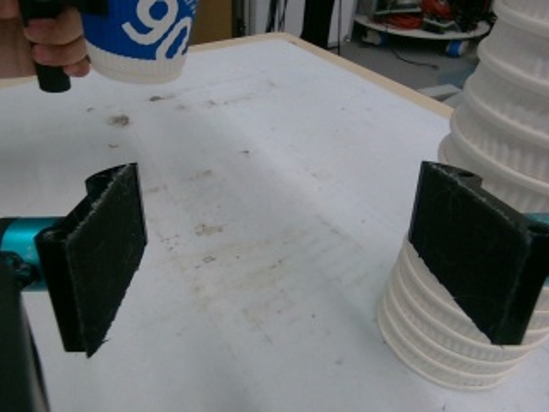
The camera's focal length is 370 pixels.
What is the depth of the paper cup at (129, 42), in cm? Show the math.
True span ≈ 5.5 cm
Endpoints: (88, 42), (187, 42)
Apparent span = 187 - 88 = 99 px
Depth = focal length · true span / apparent span = 370 · 5.5 / 99 = 20.6 cm
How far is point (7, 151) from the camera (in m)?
0.374
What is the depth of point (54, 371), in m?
0.205
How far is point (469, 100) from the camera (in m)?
0.141
